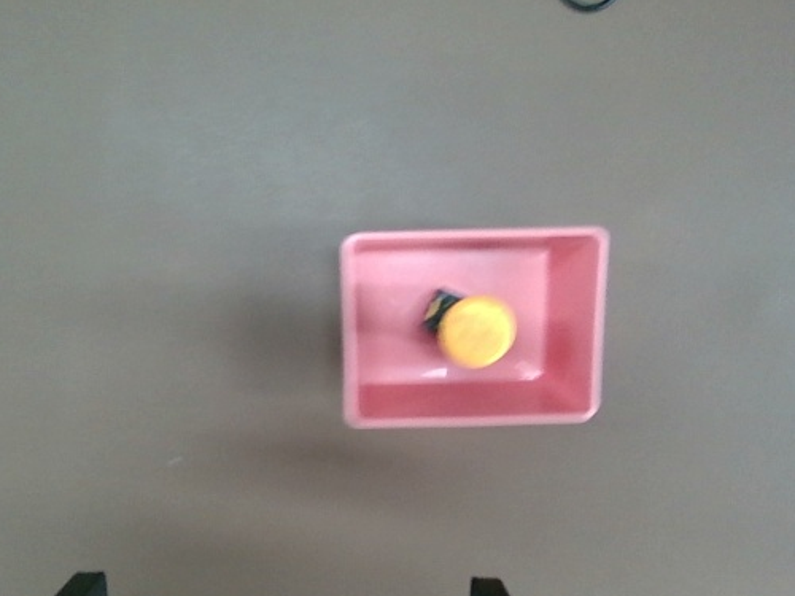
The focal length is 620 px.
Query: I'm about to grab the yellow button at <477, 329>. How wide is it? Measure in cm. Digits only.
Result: 4.0
